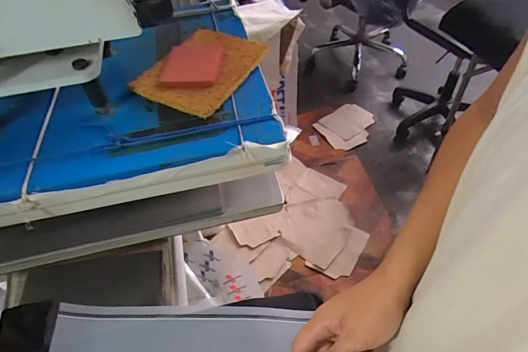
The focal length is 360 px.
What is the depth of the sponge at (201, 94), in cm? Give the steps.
Opposite edges: (129, 87), (267, 47)
True size ≈ 20.7 cm
Size in pixels = sqrt((267 - 129)^2 + (87 - 47)^2) = 144 px
Depth = focal length * true size / size in pixels = 360 * 20.7 / 144 = 51.8 cm
